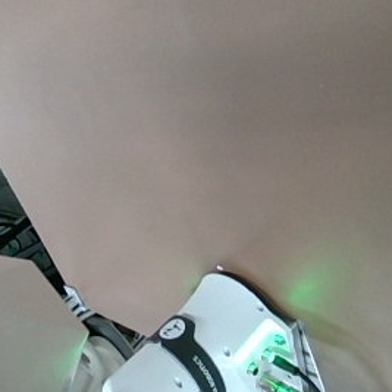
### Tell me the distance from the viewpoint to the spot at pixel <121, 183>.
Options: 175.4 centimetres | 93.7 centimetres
93.7 centimetres

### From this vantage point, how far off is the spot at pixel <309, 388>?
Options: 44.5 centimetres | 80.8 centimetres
80.8 centimetres

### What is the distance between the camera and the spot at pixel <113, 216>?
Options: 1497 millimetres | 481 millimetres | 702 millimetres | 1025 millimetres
1025 millimetres

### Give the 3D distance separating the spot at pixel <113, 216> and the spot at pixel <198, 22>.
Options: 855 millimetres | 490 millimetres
490 millimetres

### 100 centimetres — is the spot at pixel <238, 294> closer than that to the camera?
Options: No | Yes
Yes

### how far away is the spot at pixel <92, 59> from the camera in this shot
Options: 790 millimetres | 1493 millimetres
790 millimetres

